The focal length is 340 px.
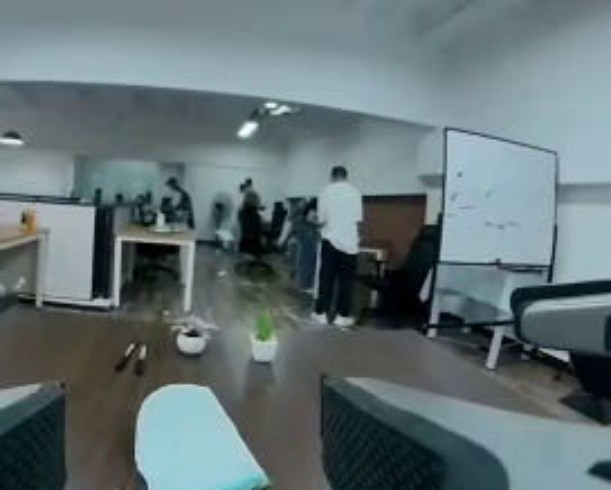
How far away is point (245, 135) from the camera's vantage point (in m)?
5.234

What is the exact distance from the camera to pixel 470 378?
0.759 meters

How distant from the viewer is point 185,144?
4.831 metres

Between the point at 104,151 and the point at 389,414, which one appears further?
the point at 104,151

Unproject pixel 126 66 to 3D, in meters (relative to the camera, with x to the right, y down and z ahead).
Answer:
(-1.485, -1.593, 2.448)

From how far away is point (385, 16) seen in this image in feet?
11.097

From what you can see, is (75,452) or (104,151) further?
(104,151)

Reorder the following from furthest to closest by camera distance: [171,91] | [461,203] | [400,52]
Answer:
[400,52] > [171,91] > [461,203]

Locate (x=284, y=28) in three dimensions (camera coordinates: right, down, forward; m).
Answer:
(-0.100, -2.083, 2.966)

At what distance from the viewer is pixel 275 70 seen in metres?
2.972

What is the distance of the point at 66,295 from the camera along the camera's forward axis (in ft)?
8.071

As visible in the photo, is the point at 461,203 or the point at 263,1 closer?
the point at 461,203

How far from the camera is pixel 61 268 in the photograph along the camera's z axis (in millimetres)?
2419

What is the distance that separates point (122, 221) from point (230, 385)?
120.73 inches

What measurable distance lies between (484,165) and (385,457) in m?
2.655

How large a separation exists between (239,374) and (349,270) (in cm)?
272.8

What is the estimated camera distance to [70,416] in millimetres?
393

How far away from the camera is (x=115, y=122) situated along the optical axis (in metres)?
4.326

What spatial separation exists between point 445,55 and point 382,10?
0.881 metres

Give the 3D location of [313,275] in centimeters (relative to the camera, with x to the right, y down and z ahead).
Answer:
(10.1, 37.2, 428.5)

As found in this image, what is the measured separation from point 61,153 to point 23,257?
2.728 m

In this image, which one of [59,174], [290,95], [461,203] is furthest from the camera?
[59,174]

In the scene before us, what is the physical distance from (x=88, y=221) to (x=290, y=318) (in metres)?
2.097
